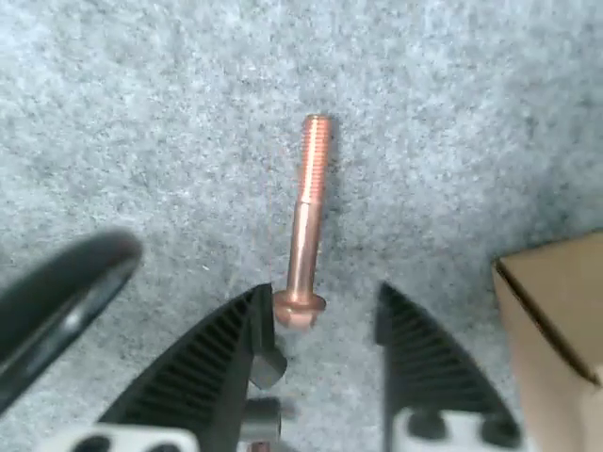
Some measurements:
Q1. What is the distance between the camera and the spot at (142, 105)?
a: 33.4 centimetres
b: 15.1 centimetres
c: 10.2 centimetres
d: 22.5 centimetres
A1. b

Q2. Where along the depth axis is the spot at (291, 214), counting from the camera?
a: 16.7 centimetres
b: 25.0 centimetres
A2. a

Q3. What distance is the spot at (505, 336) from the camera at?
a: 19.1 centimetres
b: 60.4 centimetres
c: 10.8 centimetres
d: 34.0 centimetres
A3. a

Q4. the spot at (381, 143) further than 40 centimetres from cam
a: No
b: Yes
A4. a

